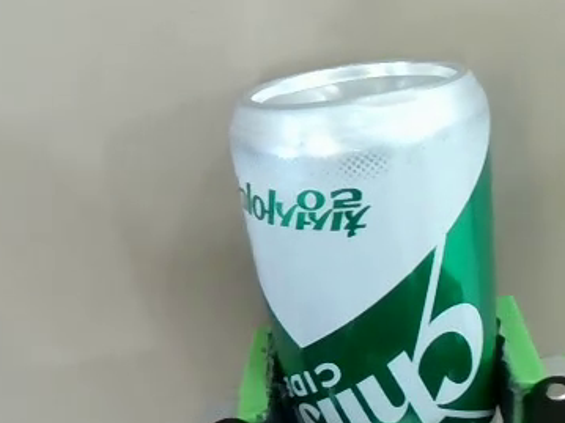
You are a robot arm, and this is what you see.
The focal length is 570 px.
From where the picture was taken, the green can @ (369, 263) is about four inches away.
From where the picture was taken, pixel (219, 68) is about five inches away.
From where the picture was taken, pixel (441, 252) is about four inches away.
From where the picture was taken, pixel (11, 90) is about five inches away.
From where the picture was taken, pixel (22, 192) is about six inches away.
From where the picture was taken, pixel (216, 18) is about five inches away.
